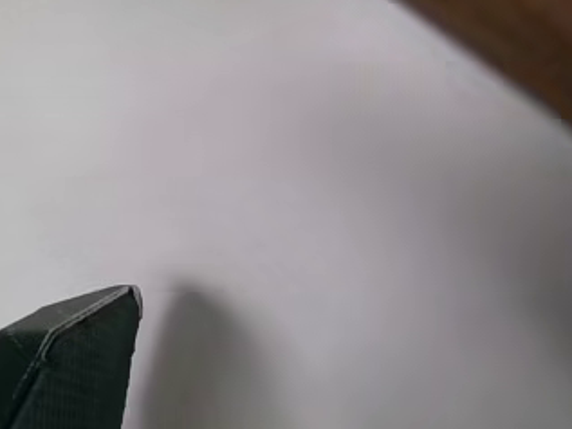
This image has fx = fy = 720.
### Looking at this photo, what's the depth of point (273, 417)? Answer in cm. Tell me briefly.
Close to 10.8cm.

### Looking at this photo, what's the depth of point (471, 244)? Answer in cm. Tell me briefly.
Close to 11.9cm.

### Looking at this photo, what's the depth of point (349, 278)? Answer in cm. Tell me briefly.
Close to 11.8cm.

### Looking at this photo, what's the depth of point (80, 392)? Answer in cm. Tell me briefly.
Close to 7.9cm.

### Looking at this photo, what's the depth of point (515, 8)? Answer in cm. Tell me briefly.
Close to 12.5cm.

### Looking at this photo, what's the depth of point (437, 51)? Answer in cm. Tell me briefly.
Close to 13.8cm.

